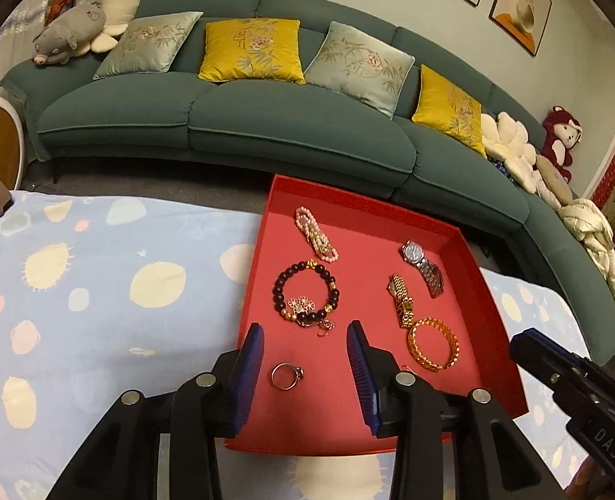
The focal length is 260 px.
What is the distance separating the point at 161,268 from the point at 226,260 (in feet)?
0.20

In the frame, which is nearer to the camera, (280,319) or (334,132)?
(280,319)

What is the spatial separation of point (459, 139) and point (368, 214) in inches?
41.51

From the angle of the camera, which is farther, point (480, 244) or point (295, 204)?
point (480, 244)

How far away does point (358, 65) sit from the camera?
2.898 ft

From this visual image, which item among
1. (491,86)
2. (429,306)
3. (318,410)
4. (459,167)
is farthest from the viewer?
(491,86)

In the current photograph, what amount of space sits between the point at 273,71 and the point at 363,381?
1.08 meters

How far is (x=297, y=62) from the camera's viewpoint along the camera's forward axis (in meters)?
0.90

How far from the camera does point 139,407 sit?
58 millimetres

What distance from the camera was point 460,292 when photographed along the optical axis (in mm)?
274

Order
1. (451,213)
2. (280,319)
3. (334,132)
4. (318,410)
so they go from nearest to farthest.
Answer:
(318,410) → (280,319) → (334,132) → (451,213)

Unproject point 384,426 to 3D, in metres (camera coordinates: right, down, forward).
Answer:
(0.023, 0.052, 0.063)

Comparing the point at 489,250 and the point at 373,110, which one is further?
the point at 489,250

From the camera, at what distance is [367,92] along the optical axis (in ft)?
3.05

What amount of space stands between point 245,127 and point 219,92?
195 millimetres

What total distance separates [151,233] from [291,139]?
1.820 feet

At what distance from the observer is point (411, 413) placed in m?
0.06

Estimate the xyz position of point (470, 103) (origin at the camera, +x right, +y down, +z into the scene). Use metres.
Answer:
(0.833, -0.768, 0.997)

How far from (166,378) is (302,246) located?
7.04 inches

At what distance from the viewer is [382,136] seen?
2.444ft

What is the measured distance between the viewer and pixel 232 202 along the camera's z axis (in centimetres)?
91.5

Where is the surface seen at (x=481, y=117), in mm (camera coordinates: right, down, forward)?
(950, -748, 1065)

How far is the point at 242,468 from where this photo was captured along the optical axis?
0.12 m
